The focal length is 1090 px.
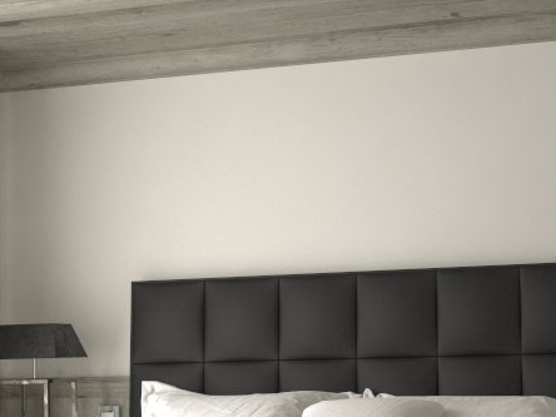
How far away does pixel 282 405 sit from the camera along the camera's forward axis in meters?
4.90

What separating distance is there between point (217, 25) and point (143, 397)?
1844mm

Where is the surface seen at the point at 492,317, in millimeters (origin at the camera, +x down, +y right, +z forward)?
(502, 994, 4982)

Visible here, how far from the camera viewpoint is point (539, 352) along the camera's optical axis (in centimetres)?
490

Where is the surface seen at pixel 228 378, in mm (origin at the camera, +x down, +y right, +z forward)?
(840, -242, 5403)

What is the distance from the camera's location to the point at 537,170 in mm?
5132

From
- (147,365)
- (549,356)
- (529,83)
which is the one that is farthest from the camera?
(147,365)

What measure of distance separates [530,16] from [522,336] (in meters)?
1.50

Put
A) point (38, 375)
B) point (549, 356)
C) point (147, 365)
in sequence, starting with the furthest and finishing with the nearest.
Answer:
point (38, 375) > point (147, 365) > point (549, 356)

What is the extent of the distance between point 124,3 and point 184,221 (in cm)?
123

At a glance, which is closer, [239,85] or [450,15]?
[450,15]

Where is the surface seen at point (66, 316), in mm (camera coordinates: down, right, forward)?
(577, -1108, 5936)

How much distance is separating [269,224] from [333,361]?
796 millimetres

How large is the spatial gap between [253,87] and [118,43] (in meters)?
0.69

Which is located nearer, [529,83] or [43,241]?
[529,83]

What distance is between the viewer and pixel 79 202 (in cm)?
599

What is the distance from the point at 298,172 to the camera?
18.3 feet

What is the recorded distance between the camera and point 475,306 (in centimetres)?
502

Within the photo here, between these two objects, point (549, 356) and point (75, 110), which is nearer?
point (549, 356)

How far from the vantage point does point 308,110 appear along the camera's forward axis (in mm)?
5585

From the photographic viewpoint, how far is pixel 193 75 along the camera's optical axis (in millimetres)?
5836

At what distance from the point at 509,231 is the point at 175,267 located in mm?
1739

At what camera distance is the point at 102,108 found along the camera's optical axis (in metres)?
6.00
